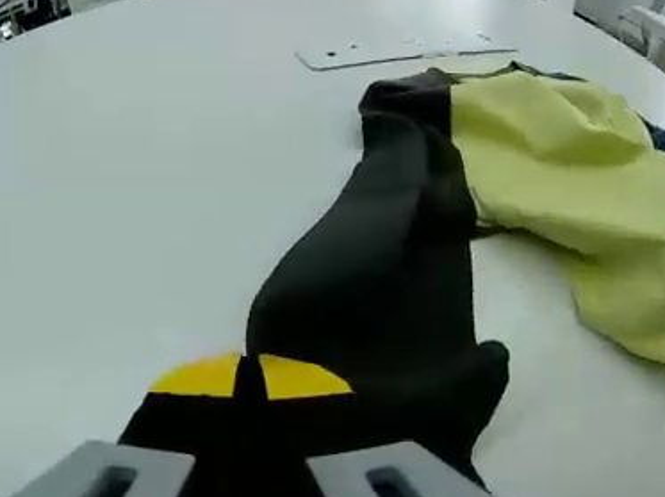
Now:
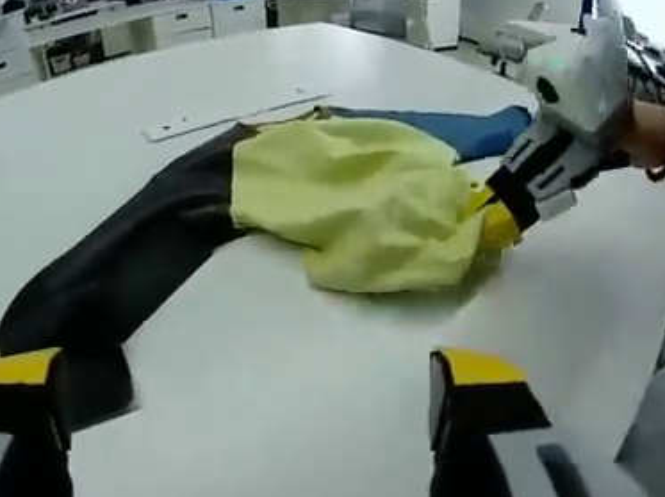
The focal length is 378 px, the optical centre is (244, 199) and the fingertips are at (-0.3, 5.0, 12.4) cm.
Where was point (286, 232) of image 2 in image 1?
[551, 231]
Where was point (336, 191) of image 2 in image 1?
[588, 183]
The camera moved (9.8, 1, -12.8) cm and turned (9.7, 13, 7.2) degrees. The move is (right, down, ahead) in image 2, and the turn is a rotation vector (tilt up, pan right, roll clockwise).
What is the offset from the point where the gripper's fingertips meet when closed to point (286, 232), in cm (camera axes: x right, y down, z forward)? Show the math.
Match in image 1: (551, 231)
Lens distortion: too large to triangulate
Estimated depth ≈ 30.6 cm
Right of the camera = (x − centre x) × depth ÷ focal length = (286 − 244) × 30.6 ÷ 378 = 3.4 cm
Down from the camera = (y − centre y) × depth ÷ focal length = (232 − 199) × 30.6 ÷ 378 = 2.7 cm
From the fingertips = (right, down, depth) − fingertips = (3.4, 2.7, 30.6) − (-0.3, 5.0, 12.4) = (3.7, -2.3, 18.2) cm
If I closed now, would that point be between the fingertips? no
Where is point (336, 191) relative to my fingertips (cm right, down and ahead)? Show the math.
Match in image 1: (588, 183)
Lens distortion: too large to triangulate
Estimated depth ≈ 35.3 cm
Right of the camera = (x − centre x) × depth ÷ focal length = (336 − 244) × 35.3 ÷ 378 = 8.6 cm
Down from the camera = (y − centre y) × depth ÷ focal length = (191 − 199) × 35.3 ÷ 378 = -0.7 cm
From the fingertips = (right, down, depth) − fingertips = (8.6, -0.7, 35.3) − (-0.3, 5.0, 12.4) = (8.9, -5.7, 22.9) cm
If I closed now, would that point be between the fingertips? no
